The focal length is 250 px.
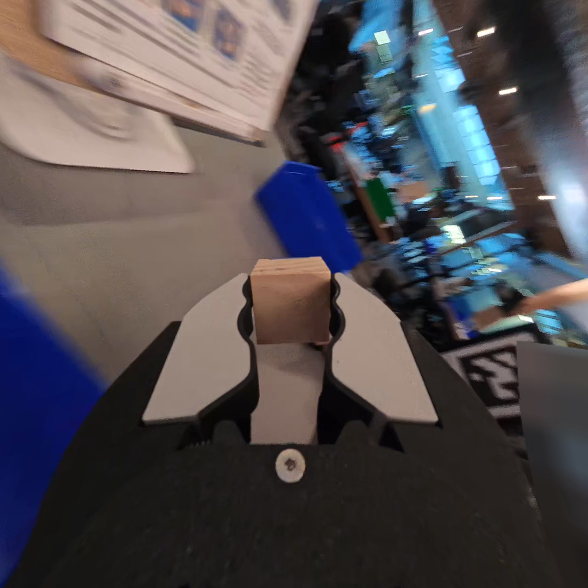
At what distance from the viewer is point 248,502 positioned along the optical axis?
4.4 centimetres

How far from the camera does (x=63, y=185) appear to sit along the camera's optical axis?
0.257 metres

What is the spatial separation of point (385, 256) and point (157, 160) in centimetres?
461.4

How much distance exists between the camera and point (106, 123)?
31.0 cm

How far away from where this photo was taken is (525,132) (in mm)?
3868

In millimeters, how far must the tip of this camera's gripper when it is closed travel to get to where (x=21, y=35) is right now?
223

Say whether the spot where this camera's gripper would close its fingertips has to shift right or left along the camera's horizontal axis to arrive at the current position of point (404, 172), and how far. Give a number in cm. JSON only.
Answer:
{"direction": "right", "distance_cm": 195.9}

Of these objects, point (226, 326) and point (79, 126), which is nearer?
point (226, 326)

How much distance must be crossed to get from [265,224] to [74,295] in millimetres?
379

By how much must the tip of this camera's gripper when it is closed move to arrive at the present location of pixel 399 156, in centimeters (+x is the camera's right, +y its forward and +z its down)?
(200.0, 451.6, -259.6)

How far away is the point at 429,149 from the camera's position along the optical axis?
470.9 cm

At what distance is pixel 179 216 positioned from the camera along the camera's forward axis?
36.3 cm

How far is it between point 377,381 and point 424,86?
6799 millimetres

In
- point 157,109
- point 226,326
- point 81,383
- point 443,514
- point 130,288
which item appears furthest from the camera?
point 130,288

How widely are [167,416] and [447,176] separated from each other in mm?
3120

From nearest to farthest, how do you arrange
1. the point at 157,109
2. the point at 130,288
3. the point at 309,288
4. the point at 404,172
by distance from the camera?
1. the point at 309,288
2. the point at 157,109
3. the point at 130,288
4. the point at 404,172

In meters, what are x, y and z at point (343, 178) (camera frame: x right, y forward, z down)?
(0.703, 3.530, -1.658)

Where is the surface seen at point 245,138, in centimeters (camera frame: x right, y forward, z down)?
(-7.1, 36.0, -22.7)

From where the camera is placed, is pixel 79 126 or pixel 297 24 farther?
pixel 297 24

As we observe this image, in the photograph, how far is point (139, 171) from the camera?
33.7 cm

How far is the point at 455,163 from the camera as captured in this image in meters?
2.388

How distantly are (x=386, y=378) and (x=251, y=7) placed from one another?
380mm

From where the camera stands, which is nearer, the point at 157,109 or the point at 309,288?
the point at 309,288

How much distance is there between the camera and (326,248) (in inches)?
20.28

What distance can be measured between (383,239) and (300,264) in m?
1.822

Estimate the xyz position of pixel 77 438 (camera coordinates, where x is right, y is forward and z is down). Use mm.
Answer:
(-50, 57, 33)

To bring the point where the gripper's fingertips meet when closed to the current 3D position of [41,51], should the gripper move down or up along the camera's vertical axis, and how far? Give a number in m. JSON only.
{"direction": "up", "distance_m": 0.149}
